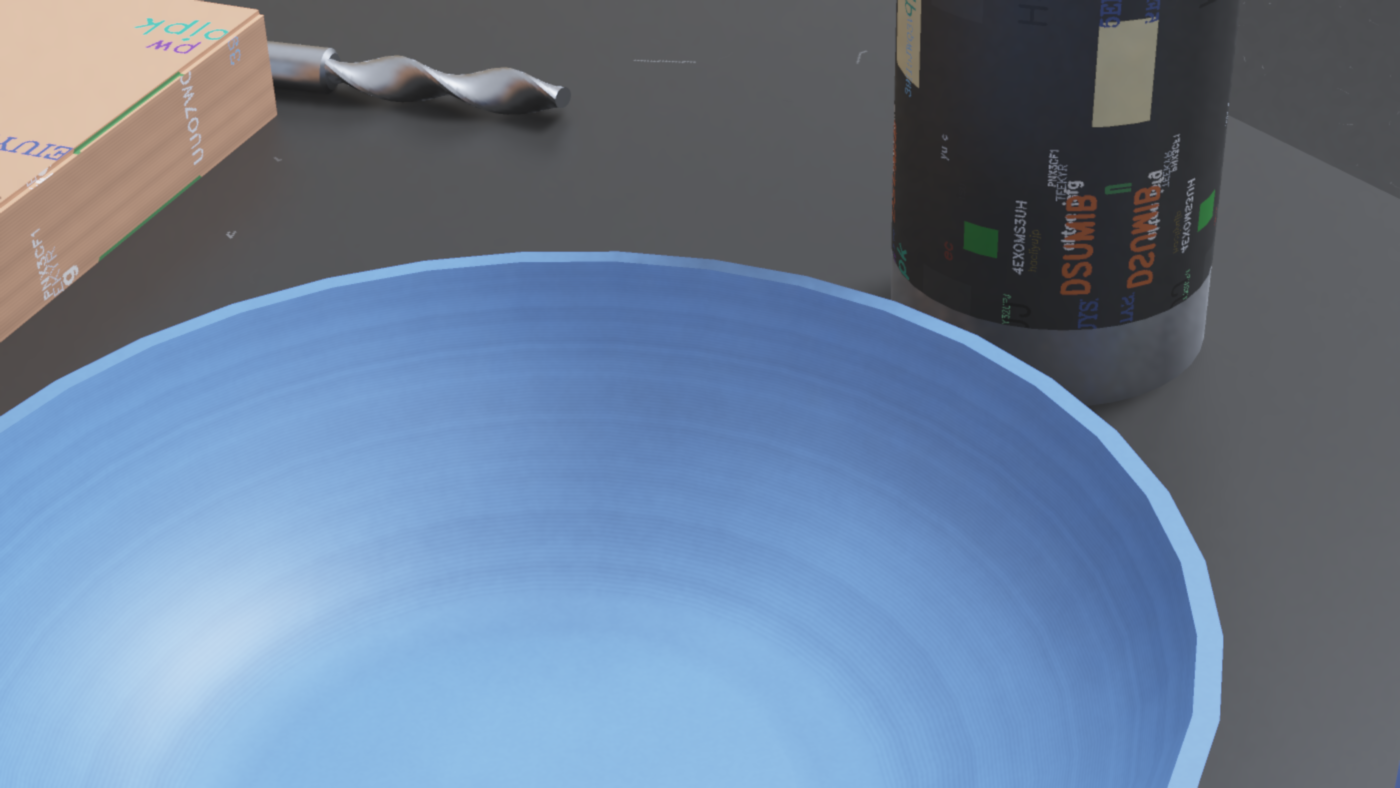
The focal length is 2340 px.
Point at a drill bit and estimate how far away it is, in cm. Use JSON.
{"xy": [411, 80], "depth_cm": 48.6}
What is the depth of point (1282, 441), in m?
0.38
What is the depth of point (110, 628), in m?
0.32
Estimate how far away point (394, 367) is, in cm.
35.3
